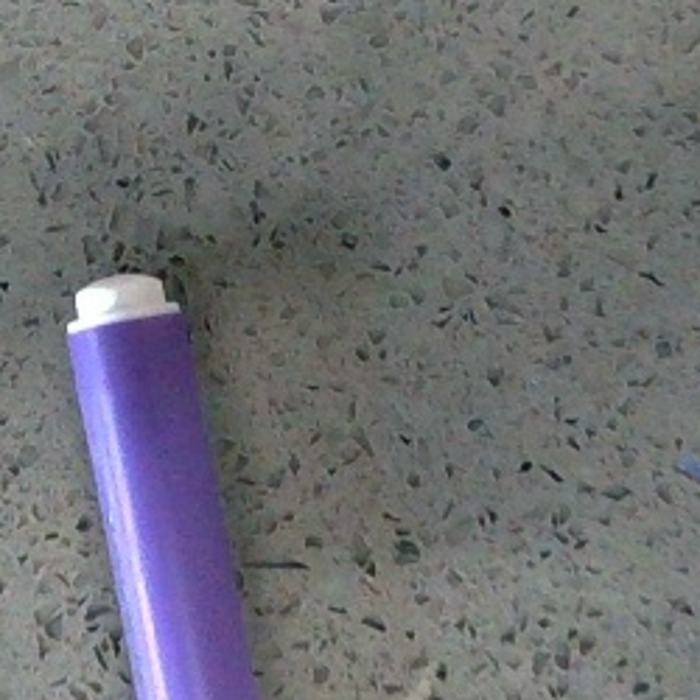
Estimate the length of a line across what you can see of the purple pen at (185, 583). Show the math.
Physical size ≈ 1.4 cm
Edges: (123, 595), (232, 574)
Size in the image = √((232 − 123)² + (595 − 574)²) = 111 px
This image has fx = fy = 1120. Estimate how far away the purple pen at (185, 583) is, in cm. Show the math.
Distance = focal length × physical size ÷ size in the image = 1120 × 1.4 ÷ 111 = 14.1 cm
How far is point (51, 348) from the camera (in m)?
0.155
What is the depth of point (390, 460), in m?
0.149
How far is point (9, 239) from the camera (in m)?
0.157
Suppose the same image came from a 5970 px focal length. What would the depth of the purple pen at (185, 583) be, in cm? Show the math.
Distance = focal length × physical size ÷ size in the image = 5970 × 1.4 ÷ 111 = 75.3 cm
